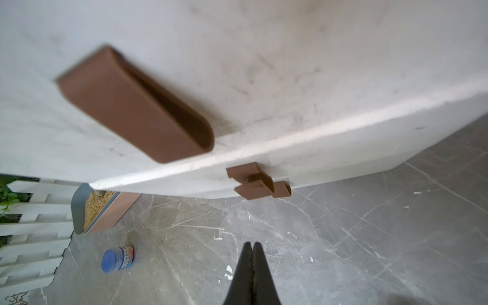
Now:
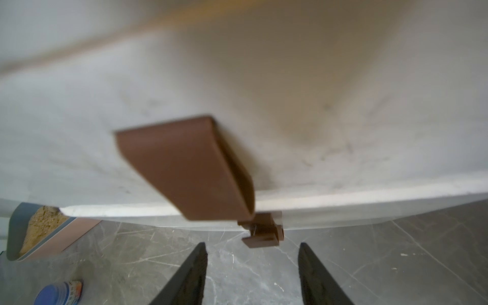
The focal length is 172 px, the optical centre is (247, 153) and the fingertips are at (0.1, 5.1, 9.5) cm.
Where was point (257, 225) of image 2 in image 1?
[248, 177]
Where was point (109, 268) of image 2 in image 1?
[151, 234]
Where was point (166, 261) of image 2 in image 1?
[193, 224]
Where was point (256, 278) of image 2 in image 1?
[270, 229]
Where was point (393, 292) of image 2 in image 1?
[405, 228]
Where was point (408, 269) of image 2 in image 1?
[422, 206]
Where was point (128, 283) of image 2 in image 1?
[167, 244]
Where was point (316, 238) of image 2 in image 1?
[324, 188]
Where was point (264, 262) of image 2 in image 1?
[276, 215]
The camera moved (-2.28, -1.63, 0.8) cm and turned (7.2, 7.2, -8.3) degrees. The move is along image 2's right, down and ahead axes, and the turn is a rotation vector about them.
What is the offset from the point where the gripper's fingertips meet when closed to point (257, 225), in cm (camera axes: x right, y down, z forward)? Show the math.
Match in image 1: (248, 177)
Lens distortion: small
With the camera's turn undone = (248, 177) rotated by (-7.2, -7.2, 8.3) degrees = (221, 198)
Shift in x = 221 − 257 = -36 px
Pixels from centre = 221 − 247 = -26 px
Depth = (focal length × move right − pixels from centre × move ahead) / shift = (172 × (-2.28) − (-26) × 0.8) / (-36) = (-392.16 − (-20.8)) / (-36) = -371.36 / (-36) = 10.3 cm
Right of the camera ≈ 0.6 cm
Down from the camera ≈ 4.1 cm
From the fingertips = (right, down, depth) − fingertips = (0.6, 4.1, 10.3) − (0.1, 5.1, 9.5) = (0.5, -1.0, 0.8) cm
Between the fingers? maybe
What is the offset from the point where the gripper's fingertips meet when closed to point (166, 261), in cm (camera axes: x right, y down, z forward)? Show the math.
Match in image 1: (193, 224)
Lens distortion: small, but non-square pixels can throw off triangulation
Estimated depth ≈ 22.8 cm
Right of the camera ≈ -10.9 cm
Down from the camera ≈ 13.4 cm
From the fingertips = (right, down, depth) − fingertips = (-10.9, 13.4, 22.8) − (0.1, 5.1, 9.5) = (-11.0, 8.3, 13.3) cm
Between the fingers? no
